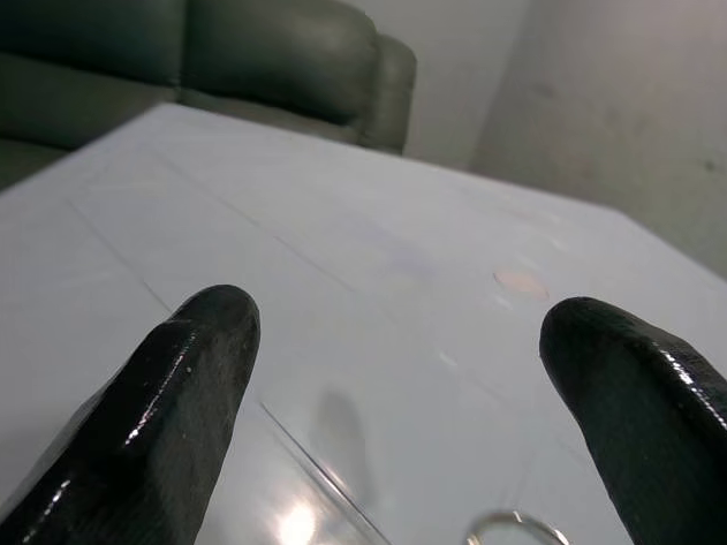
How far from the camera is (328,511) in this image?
0.547ft

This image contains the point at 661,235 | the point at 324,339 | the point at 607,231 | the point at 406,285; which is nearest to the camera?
the point at 324,339

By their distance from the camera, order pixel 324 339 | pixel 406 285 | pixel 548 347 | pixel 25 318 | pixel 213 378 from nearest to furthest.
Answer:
pixel 213 378, pixel 548 347, pixel 25 318, pixel 324 339, pixel 406 285

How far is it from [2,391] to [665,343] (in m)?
0.21

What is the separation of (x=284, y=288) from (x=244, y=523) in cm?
15.7

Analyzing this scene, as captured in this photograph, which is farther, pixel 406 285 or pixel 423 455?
pixel 406 285

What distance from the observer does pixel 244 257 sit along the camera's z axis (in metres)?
0.32

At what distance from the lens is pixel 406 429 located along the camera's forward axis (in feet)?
0.70

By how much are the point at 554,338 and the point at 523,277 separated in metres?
0.35

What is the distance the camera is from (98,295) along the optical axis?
23.8cm

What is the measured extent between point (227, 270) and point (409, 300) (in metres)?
0.12

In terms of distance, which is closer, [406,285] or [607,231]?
[406,285]

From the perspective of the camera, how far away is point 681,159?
92.7cm

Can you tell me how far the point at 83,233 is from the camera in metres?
0.29

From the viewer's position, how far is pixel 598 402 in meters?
0.08

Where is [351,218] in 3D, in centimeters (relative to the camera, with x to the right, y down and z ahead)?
(-1.0, -5.1, 44.4)

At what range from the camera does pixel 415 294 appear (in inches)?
13.24

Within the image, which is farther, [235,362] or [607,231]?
[607,231]

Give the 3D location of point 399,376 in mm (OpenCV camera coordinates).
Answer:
(19, 54, 246)

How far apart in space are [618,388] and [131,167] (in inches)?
16.61

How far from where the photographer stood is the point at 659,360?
0.07 meters

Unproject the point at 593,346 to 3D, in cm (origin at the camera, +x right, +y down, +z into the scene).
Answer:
(4.1, 1.3, 8.3)
